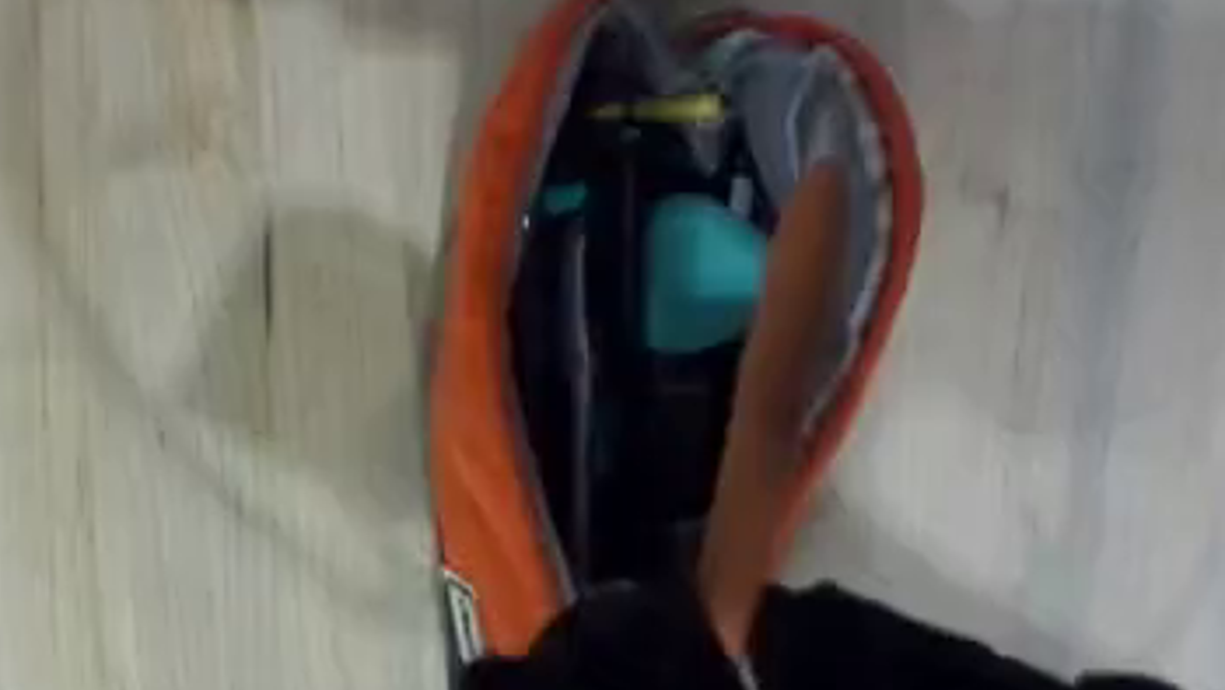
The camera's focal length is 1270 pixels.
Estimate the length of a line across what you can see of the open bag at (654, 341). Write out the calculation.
True size ≈ 9.6 cm
Edges: (443, 313), (873, 371)
Size in the image = √((873 - 443)² + (371 - 313)²) = 434 px
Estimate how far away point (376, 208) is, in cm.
36.6
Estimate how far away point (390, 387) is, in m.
0.380
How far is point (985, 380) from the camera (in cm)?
37.4
